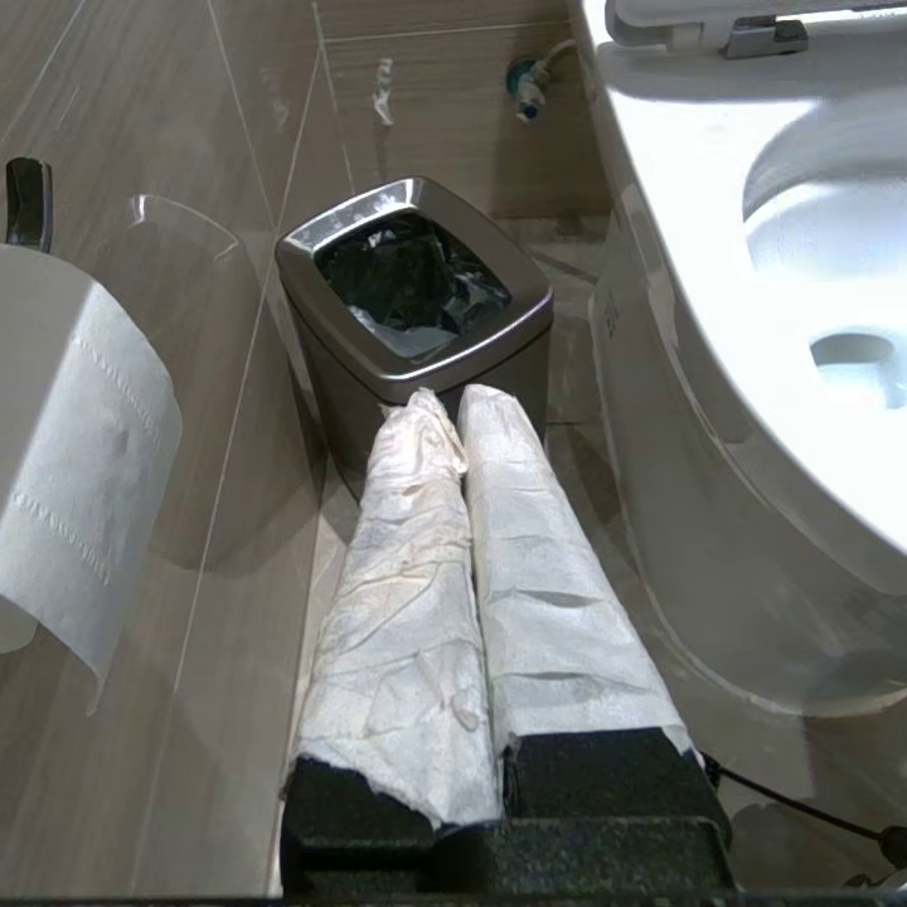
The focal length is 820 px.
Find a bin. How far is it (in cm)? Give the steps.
Location: (416, 291)
Edges: (306, 363), (547, 280)
Span in the image = √((547 − 306)² + (363 − 280)²) = 255 px
True span ≈ 22.3 cm
Distance from the camera = focal length × true span ÷ span in the image = 820 × 22.3 ÷ 255 = 71.7 cm
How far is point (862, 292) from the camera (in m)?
0.668
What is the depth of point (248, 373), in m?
0.708
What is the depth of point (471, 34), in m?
1.003
